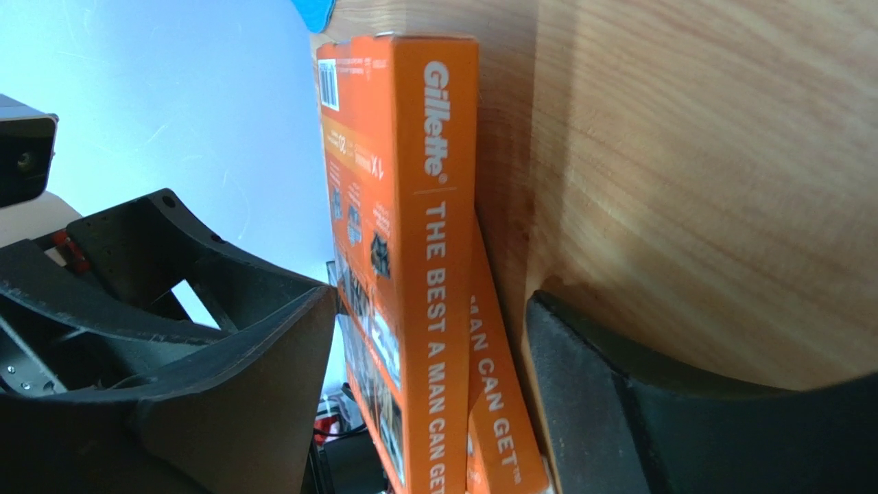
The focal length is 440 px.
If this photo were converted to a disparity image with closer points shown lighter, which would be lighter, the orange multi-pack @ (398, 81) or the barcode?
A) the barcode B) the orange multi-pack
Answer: B)
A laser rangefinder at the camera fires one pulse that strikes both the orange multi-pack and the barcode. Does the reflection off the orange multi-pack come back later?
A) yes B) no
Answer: B)
